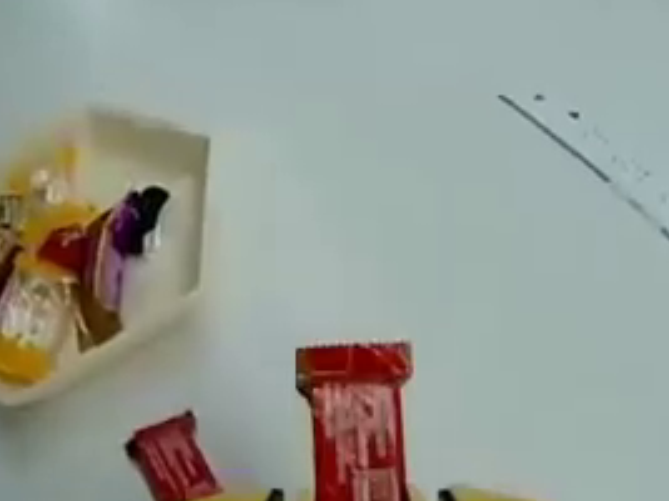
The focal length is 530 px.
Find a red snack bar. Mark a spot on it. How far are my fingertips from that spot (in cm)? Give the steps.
Where the fingertips would meet: at (410, 477), depth ≈ 12.8 cm
Red snack bar: at (359, 474), depth ≈ 13.4 cm
Forward = object depth − fingertip depth = 13.4 − 12.8 = 0.6 cm
Right of the fingertips ≈ -1.3 cm
Down from the fingertips ≈ 0.2 cm
Distance = √(forward² + right² + down²) = √(0.6² + (-1.3)² + 0.2²) = 1.4 cm
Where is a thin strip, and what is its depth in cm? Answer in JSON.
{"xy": [640, 184], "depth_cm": 36.7}
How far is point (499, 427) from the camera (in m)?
0.247
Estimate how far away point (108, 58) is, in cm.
43.7
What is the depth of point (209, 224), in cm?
27.2
